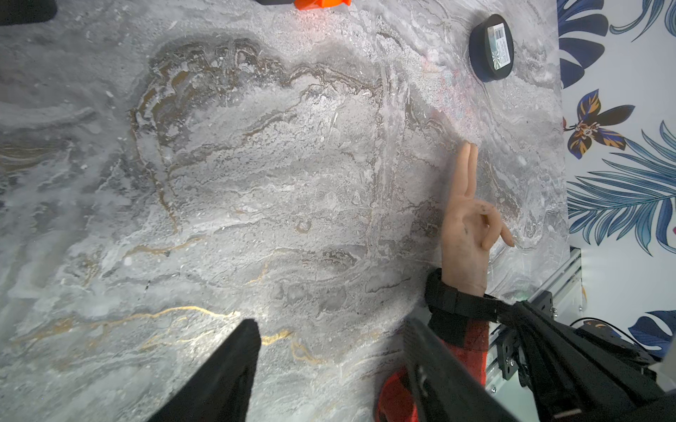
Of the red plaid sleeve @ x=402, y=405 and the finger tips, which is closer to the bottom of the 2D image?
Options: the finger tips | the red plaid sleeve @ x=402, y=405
the red plaid sleeve @ x=402, y=405
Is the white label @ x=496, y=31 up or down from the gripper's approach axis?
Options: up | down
up
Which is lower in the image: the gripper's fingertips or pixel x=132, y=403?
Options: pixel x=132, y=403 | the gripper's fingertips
pixel x=132, y=403
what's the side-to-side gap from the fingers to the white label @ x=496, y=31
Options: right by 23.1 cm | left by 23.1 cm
right by 23.1 cm
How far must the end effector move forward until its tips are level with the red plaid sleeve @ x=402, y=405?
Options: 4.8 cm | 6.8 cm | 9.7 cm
6.8 cm
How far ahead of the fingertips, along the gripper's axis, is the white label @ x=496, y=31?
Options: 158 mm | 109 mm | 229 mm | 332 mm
332 mm
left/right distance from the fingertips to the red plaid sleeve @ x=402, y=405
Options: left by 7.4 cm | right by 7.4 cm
right by 7.4 cm
